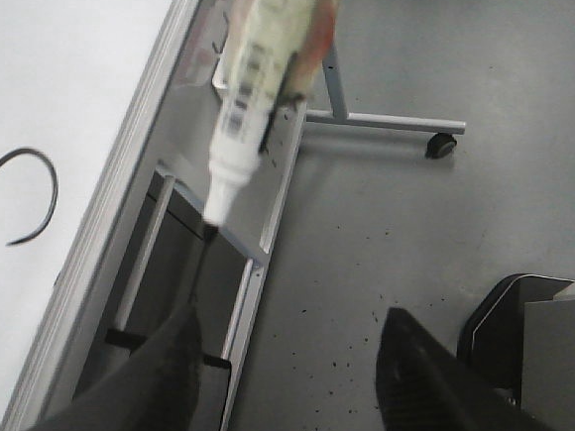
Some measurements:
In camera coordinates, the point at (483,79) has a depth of 47 in.
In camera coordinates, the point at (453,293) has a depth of 40 in.
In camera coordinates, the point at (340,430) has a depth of 38 in.
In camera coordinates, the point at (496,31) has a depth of 48 in.
